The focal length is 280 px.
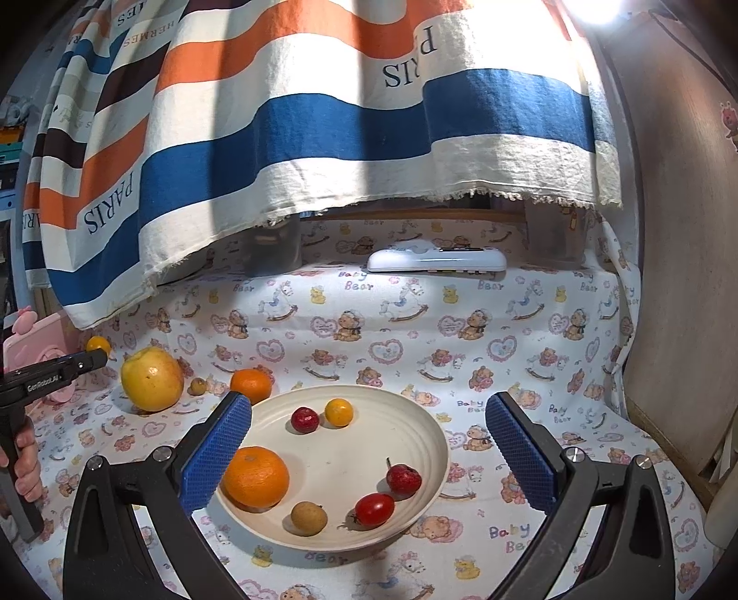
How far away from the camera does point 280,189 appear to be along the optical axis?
205 millimetres

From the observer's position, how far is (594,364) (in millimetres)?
271

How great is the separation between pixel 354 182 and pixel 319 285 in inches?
4.32

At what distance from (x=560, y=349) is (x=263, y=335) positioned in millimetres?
343

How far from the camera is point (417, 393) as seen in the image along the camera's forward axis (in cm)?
31.5

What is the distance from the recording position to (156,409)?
0.862ft

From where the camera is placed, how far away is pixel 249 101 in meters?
0.20

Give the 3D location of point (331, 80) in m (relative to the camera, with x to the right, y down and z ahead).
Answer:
(-0.035, -0.217, 0.199)

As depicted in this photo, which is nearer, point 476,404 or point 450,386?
point 476,404

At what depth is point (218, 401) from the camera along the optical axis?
30.8cm

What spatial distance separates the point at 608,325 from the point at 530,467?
31.9cm

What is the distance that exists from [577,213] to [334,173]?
0.857ft

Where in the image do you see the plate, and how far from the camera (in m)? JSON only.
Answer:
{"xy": [415, 415], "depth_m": 0.253}

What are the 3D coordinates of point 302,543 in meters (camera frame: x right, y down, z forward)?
(-0.042, 0.146, 0.130)

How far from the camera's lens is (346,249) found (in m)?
0.38

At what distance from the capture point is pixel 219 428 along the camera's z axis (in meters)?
0.08

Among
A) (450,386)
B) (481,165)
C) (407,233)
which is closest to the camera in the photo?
(481,165)

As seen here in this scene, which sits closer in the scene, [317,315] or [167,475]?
[167,475]
